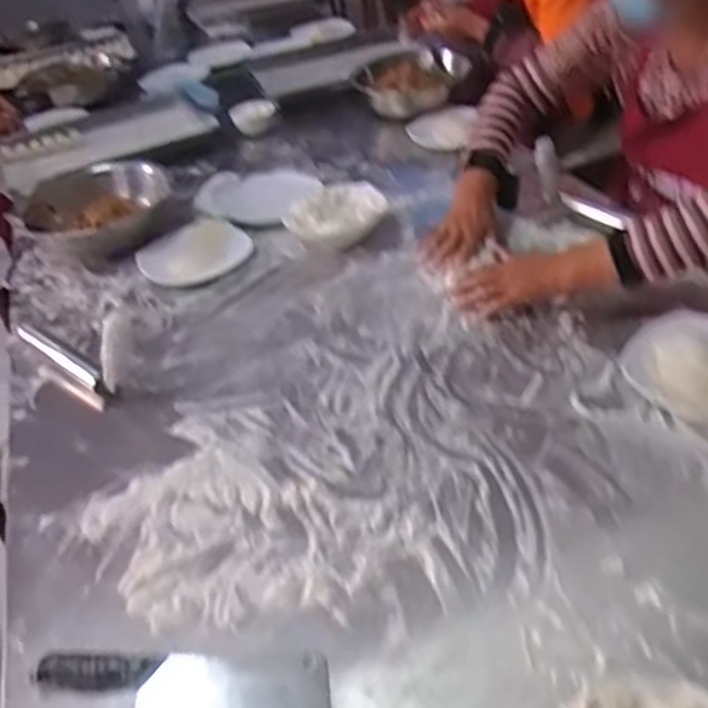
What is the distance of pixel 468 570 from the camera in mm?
738

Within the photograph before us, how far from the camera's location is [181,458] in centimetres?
89.8

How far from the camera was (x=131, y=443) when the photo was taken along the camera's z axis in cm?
92.8

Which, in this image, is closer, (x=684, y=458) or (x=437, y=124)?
(x=684, y=458)

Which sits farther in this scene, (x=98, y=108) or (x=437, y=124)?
(x=98, y=108)

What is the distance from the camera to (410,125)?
156.8 centimetres

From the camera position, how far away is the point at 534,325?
102.1cm

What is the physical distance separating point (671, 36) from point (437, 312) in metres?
0.483

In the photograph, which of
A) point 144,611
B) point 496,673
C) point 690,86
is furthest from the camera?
point 690,86

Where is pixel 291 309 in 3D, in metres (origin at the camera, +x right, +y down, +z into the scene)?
(-0.092, -0.065, 1.110)

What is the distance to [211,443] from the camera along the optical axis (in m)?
0.915

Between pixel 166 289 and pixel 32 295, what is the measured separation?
0.795 ft

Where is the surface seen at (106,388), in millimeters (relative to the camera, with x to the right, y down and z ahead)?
(-323, 45, 981)

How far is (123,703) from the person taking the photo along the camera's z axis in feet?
2.209

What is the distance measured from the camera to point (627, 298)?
3.382 feet

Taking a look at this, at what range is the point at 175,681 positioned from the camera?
68.4cm

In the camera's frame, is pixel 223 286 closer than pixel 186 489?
No

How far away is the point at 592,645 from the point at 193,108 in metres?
1.435

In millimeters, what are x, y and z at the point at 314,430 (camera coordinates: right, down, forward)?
(-48, 93, 910)

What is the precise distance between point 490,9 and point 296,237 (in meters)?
0.720

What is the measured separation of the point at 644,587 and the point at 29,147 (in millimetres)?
1599

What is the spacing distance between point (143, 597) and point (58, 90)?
5.079 ft

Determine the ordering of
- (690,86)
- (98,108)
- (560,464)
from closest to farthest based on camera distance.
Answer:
(560,464) < (690,86) < (98,108)
